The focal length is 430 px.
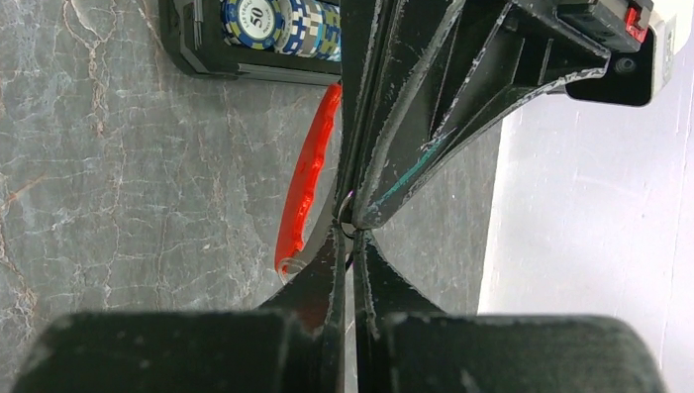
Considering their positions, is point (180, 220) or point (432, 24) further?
point (180, 220)

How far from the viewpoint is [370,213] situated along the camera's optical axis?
0.135m

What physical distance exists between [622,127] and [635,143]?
2.8 centimetres

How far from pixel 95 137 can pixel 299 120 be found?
0.524 ft

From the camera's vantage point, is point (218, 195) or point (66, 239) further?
point (218, 195)

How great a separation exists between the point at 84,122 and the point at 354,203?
0.201 m

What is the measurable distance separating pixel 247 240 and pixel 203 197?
0.174 feet

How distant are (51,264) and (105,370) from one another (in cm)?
26.4

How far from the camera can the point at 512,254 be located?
0.664 meters

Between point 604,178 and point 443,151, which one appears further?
point 604,178

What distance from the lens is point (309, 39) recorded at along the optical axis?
0.280m

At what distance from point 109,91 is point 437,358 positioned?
28.3 cm

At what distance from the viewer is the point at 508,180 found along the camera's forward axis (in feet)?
2.227

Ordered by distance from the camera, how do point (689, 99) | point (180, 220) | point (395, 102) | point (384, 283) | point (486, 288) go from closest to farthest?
1. point (384, 283)
2. point (395, 102)
3. point (180, 220)
4. point (689, 99)
5. point (486, 288)

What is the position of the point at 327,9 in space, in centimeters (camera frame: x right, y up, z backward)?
(-1.3, 12.8, -28.9)

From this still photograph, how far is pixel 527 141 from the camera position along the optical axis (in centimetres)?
66.6

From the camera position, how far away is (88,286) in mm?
262

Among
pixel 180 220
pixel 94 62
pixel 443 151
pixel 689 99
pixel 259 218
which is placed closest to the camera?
pixel 443 151

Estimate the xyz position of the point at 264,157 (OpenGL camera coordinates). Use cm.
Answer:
(-6.6, 3.1, -34.7)

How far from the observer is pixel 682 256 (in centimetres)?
51.9

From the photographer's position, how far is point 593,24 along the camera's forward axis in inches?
5.37

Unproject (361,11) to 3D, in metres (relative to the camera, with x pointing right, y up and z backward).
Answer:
(0.005, 0.059, -0.134)

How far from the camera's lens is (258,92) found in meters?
0.336
